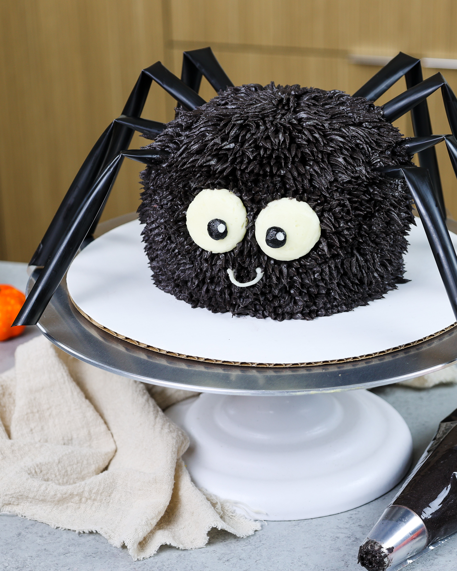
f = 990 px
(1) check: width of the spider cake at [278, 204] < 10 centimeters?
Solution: No
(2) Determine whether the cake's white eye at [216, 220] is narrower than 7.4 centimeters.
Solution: Yes
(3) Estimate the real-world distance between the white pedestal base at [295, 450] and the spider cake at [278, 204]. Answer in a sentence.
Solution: The real-world distance between the white pedestal base at [295, 450] and the spider cake at [278, 204] is approximately 18.3 centimeters.
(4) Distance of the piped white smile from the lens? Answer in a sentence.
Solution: The z-distance from the camera to the piped white smile is 65.4 centimeters.
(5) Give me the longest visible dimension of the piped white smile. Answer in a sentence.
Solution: The longest measurement of the piped white smile is around 2.2 centimeters.
